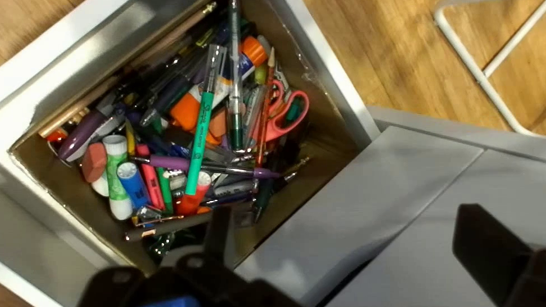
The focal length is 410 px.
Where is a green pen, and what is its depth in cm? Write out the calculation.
Position in the image: (201, 137)
Opposite edges: (187, 194), (218, 44)
Size in the image = sqrt((218 - 187)^2 + (194 - 44)^2) = 153 px
True size: about 13.2 cm
Distance = focal length * true size / size in the image = 410 * 13.2 / 153 = 35.4 cm
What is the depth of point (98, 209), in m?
0.369
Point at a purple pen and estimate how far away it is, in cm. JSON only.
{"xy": [169, 162], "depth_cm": 36.0}
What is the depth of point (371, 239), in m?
0.280
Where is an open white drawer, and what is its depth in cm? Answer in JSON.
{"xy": [320, 54], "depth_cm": 34.9}
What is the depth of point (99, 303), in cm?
9.8
